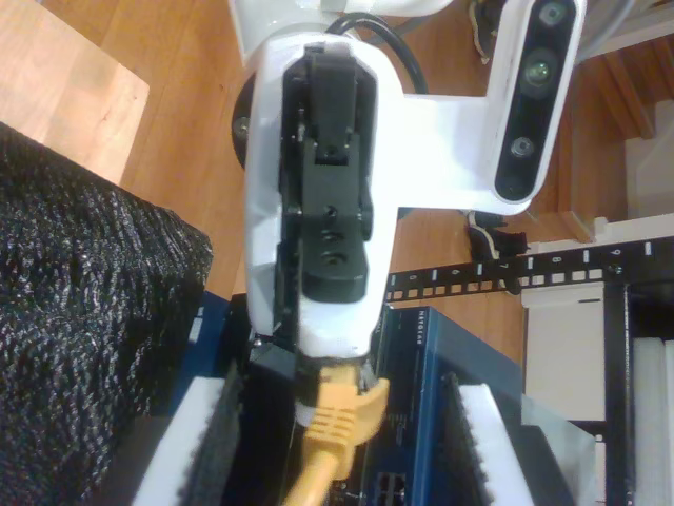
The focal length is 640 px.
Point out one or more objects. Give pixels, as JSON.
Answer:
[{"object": "yellow boot", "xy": [339, 417]}]

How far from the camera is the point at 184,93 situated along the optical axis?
1.807 metres

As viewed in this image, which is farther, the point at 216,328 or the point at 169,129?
the point at 169,129

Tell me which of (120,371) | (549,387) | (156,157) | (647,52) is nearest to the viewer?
(120,371)

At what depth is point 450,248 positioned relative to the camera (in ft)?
9.340

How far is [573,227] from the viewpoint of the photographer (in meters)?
3.092

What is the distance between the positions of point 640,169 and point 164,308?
12.697ft

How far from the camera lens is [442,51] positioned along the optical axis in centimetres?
310.8

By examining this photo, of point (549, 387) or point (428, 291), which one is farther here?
point (549, 387)

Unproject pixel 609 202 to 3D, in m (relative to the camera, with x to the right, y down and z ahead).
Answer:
(1.429, -0.260, 3.492)

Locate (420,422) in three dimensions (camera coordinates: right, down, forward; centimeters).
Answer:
(6.4, 14.4, 54.1)

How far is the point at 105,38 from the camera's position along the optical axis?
5.304ft

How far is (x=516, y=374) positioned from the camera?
70.7 centimetres

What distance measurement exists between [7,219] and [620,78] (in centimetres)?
373.5

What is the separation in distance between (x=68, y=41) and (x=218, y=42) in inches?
53.15

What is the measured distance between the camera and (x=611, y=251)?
1.570 ft

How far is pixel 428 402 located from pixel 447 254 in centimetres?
229.4

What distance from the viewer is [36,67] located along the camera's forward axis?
62.7 centimetres
